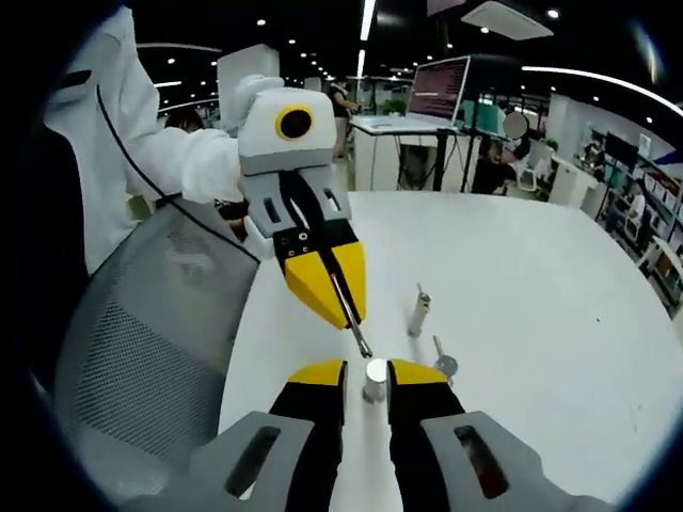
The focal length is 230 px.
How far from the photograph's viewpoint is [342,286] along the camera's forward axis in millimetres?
131

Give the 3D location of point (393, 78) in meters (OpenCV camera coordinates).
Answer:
(0.841, -4.159, 3.831)

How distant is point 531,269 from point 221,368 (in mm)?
526

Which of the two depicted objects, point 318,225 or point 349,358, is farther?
point 349,358

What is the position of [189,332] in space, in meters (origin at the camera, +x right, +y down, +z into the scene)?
(-0.205, 0.087, 0.212)

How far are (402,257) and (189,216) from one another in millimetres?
330

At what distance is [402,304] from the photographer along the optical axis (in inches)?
11.30

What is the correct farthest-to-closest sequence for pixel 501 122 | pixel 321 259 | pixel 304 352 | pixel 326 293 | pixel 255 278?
pixel 501 122 → pixel 255 278 → pixel 304 352 → pixel 321 259 → pixel 326 293

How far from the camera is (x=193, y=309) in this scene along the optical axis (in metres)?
0.227

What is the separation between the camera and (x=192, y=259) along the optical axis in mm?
244

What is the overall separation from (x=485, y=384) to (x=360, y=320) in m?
0.185

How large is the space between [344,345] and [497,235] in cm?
39.4

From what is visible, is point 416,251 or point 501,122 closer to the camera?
point 416,251

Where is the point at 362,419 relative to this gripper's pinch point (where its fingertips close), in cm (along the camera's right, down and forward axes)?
(0.2, 8.8, 5.0)

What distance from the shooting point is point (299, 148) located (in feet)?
0.487

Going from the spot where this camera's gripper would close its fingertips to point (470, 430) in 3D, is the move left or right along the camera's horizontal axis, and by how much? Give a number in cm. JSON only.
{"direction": "right", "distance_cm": 3.2}

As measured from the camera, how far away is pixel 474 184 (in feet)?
6.579

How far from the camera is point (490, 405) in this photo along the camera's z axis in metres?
0.170

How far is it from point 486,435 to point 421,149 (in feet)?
8.106

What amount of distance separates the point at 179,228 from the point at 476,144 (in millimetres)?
2262

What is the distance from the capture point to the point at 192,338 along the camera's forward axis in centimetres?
21.2

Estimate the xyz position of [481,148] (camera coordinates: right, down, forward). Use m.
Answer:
(1.287, -1.157, 1.847)

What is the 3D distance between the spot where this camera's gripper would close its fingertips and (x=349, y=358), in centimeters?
11.2

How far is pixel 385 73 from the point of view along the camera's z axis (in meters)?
3.777

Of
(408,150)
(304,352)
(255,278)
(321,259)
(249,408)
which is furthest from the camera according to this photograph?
(408,150)

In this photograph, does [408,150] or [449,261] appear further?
[408,150]

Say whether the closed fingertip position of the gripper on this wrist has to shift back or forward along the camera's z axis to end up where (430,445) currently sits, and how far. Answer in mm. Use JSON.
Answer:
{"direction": "back", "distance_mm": 80}
